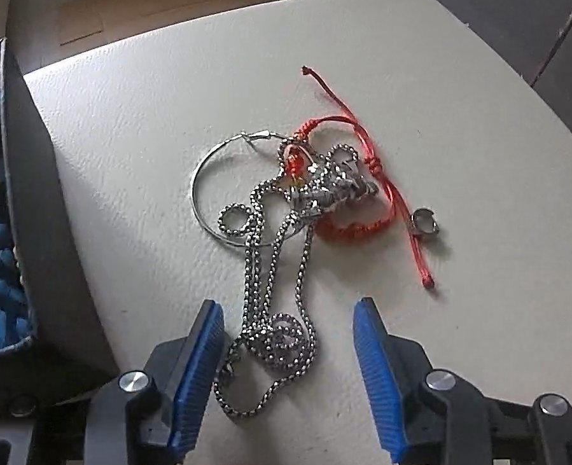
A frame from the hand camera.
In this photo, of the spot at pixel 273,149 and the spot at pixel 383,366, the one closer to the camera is the spot at pixel 383,366.
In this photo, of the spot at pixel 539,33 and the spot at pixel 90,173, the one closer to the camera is the spot at pixel 90,173.
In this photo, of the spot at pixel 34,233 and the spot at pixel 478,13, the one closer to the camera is the spot at pixel 34,233.
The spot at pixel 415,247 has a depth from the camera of 14.8cm.
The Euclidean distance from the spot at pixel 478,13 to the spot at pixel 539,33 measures 12.8cm.
